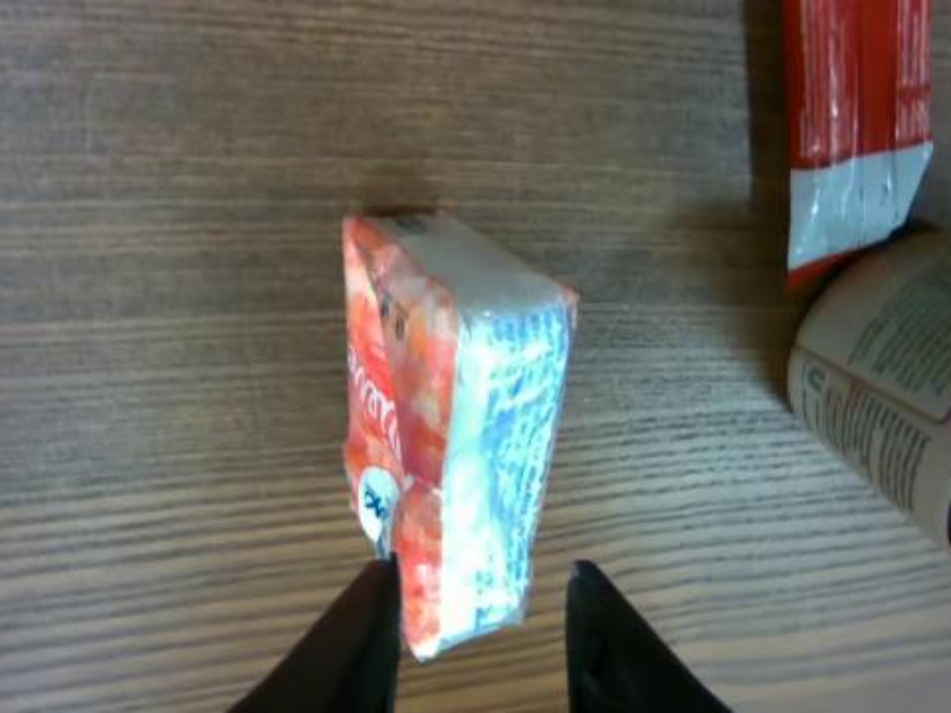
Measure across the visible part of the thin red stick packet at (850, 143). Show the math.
Physical size ≈ 3.0 cm
Edges: (791, 144), (931, 142)
Apparent size = sqrt((931 - 791)^2 + (144 - 142)^2) = 140 px
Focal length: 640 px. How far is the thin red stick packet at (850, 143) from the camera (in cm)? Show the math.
Distance = focal length * physical size / apparent size = 640 * 3.0 / 140 = 13.7 cm
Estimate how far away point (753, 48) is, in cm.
13.9
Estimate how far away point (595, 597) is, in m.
0.08
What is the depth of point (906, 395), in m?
0.14
